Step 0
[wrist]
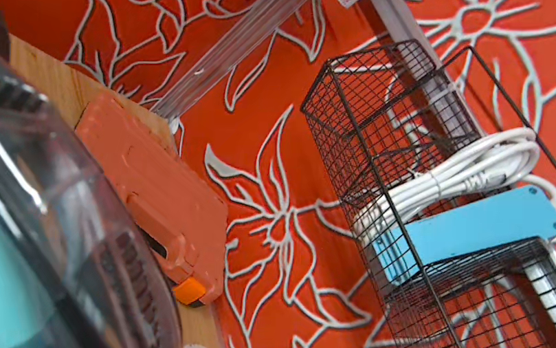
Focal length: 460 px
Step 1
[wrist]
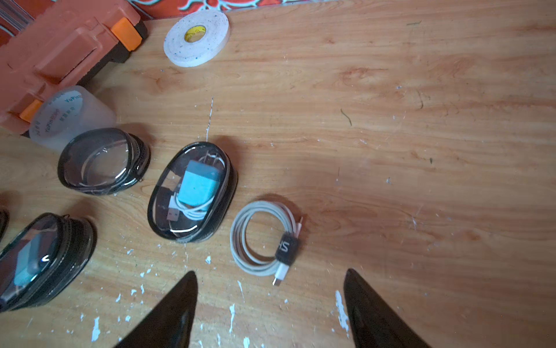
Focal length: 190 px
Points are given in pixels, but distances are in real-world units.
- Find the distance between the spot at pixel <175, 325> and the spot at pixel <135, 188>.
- 9.7 inches
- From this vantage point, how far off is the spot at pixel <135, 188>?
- 10.5 inches
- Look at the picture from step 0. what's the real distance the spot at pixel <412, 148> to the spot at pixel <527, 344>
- 9.3 inches
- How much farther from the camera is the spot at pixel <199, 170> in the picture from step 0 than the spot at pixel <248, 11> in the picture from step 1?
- 19.1 inches
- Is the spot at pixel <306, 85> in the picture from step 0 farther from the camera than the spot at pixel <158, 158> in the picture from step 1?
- yes
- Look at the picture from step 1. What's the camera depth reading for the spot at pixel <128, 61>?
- 14.8 inches
